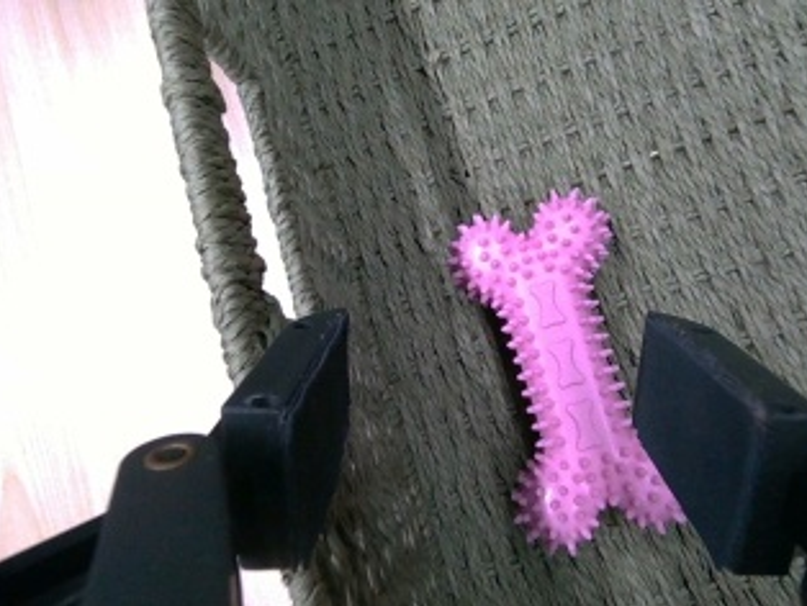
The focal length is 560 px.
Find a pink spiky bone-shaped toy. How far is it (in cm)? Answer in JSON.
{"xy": [525, 273], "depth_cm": 19.0}
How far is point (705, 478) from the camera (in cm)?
8.0
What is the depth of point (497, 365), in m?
0.21
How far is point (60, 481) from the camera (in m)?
0.24
